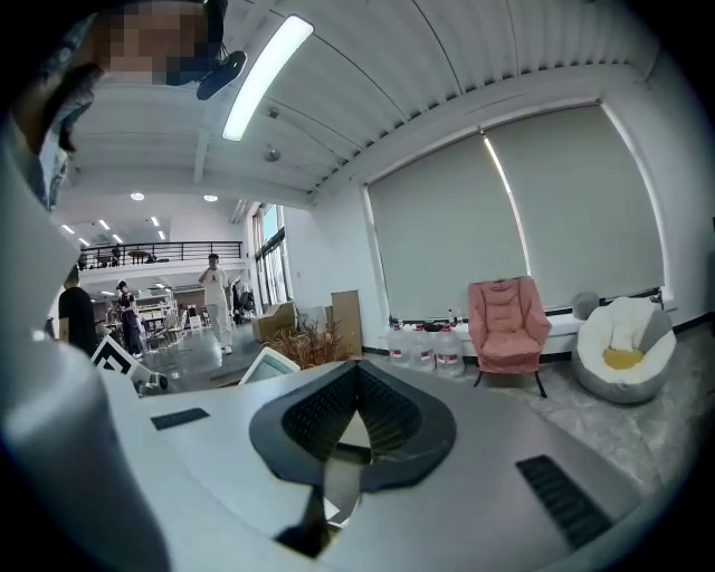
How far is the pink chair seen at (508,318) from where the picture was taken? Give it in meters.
1.18 m
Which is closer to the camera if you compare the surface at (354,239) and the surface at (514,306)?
The surface at (514,306)
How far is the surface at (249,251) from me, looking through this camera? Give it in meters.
5.53 m
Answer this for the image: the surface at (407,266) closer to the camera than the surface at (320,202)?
Yes
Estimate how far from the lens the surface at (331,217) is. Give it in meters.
2.72 m
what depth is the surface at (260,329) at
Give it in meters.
2.74 m
